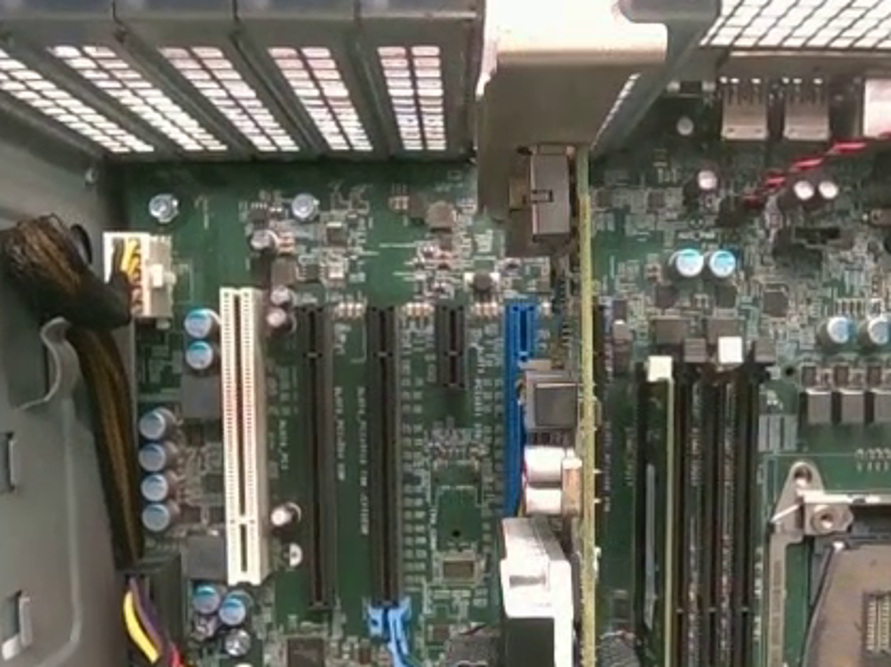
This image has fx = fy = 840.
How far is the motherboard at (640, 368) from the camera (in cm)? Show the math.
Actual span ≈ 15.6 cm
Opposite edges: (637, 655), (643, 148)
Span in the image = √((643 − 637)² + (655 − 148)²) = 507 px
Distance = focal length × actual span ÷ span in the image = 840 × 15.6 ÷ 507 = 25.8 cm
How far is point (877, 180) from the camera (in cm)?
25.5
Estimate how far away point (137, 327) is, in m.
0.251
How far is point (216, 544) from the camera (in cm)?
25.3
